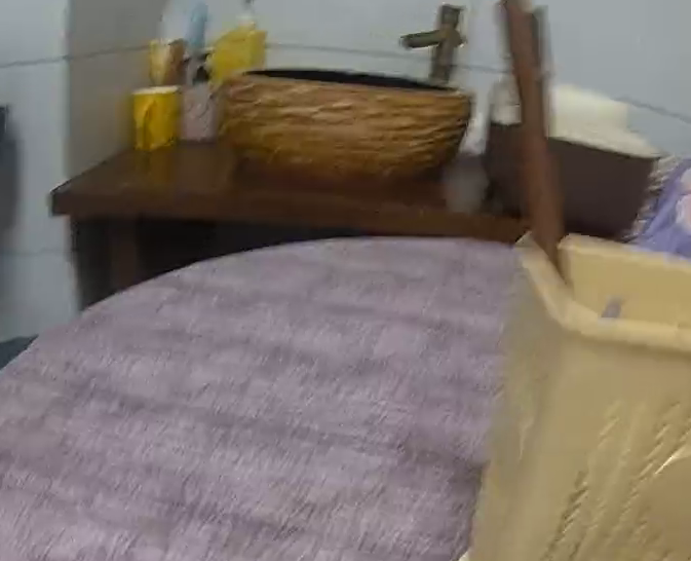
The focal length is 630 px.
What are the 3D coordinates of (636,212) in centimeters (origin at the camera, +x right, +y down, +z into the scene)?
(39.3, -10.9, 80.5)

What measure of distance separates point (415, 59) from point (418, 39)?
138mm

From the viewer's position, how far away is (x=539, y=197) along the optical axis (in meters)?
0.190

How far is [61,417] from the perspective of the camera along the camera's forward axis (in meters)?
0.341

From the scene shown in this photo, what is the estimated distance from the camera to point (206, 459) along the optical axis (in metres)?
0.319

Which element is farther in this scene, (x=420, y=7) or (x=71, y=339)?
(x=420, y=7)

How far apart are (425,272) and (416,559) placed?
0.350 meters

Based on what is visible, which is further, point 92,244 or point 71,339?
point 92,244

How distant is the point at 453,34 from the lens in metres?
1.071

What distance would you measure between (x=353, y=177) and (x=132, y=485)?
619 millimetres

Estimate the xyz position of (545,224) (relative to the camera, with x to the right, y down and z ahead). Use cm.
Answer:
(6.2, -1.9, 19.2)

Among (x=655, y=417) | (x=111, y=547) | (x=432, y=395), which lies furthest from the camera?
(x=432, y=395)

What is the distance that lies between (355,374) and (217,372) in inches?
3.56

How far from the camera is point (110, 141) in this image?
39.50 inches

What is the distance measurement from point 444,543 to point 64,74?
0.829 m

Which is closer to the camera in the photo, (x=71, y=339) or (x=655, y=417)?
(x=655, y=417)

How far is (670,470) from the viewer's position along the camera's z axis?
0.542 feet

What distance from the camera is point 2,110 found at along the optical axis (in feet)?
2.566

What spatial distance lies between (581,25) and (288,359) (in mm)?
1024

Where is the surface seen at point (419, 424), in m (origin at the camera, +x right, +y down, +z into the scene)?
(0.043, 0.084, 0.361)

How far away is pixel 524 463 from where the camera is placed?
7.12 inches

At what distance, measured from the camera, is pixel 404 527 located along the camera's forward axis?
283mm

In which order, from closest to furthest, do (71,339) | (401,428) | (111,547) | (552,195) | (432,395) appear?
(552,195)
(111,547)
(401,428)
(432,395)
(71,339)
